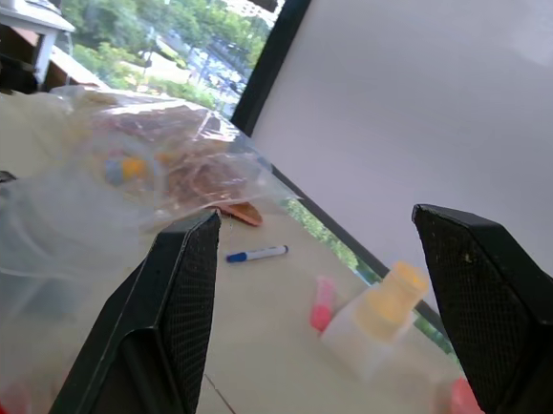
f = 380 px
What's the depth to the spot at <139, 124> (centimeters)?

The spot at <139, 124> is at a depth of 60.8 centimetres.

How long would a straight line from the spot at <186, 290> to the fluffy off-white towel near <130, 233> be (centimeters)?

I can't spot any fluffy off-white towel.

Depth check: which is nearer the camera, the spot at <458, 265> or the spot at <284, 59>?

Of the spot at <458, 265> and the spot at <284, 59>, nearest the camera position is the spot at <458, 265>.

